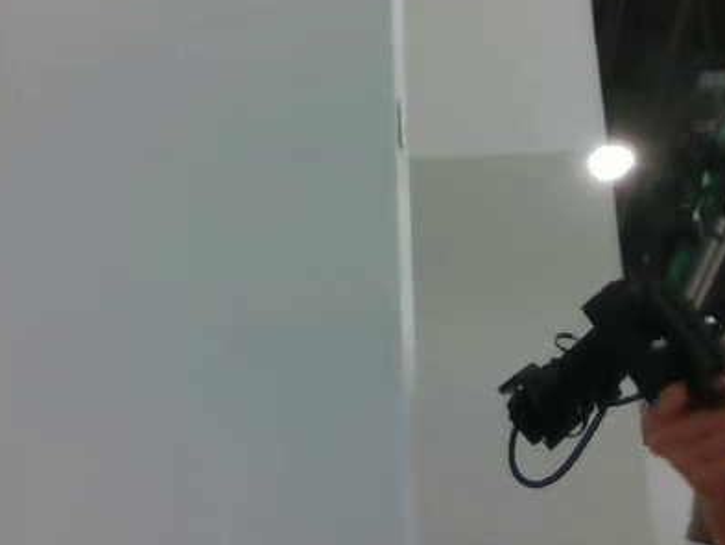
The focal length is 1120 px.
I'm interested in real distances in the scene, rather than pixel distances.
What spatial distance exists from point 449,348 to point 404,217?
996 millimetres

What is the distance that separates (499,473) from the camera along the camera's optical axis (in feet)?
5.778

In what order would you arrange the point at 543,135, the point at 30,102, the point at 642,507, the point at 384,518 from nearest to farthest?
the point at 384,518 → the point at 30,102 → the point at 642,507 → the point at 543,135

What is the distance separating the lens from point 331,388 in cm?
83.2

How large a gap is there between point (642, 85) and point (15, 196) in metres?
4.370

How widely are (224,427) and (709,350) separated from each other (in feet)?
1.226

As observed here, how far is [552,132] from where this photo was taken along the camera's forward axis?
207.1 cm

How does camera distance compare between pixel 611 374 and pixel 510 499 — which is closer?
pixel 611 374

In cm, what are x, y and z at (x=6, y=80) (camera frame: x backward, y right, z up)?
(-96.4, -30.5, 16.5)

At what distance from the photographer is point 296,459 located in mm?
814

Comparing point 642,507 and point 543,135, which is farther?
point 543,135

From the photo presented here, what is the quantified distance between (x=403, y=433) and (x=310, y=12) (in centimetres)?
38.5

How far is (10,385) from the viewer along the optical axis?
2.792 feet

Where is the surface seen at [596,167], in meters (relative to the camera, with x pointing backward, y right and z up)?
(-2.028, 0.422, 0.190)

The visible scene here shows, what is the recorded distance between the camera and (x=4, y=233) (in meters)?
0.902

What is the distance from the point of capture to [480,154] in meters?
2.069

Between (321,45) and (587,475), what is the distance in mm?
1012

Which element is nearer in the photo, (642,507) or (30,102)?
(30,102)

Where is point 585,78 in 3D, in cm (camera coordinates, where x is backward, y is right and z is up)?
(-211.8, 42.0, 36.5)

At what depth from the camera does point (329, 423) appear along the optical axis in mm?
823

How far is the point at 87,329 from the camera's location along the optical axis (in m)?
0.865

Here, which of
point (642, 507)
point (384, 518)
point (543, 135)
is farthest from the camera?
point (543, 135)

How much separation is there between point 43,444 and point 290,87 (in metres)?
0.350
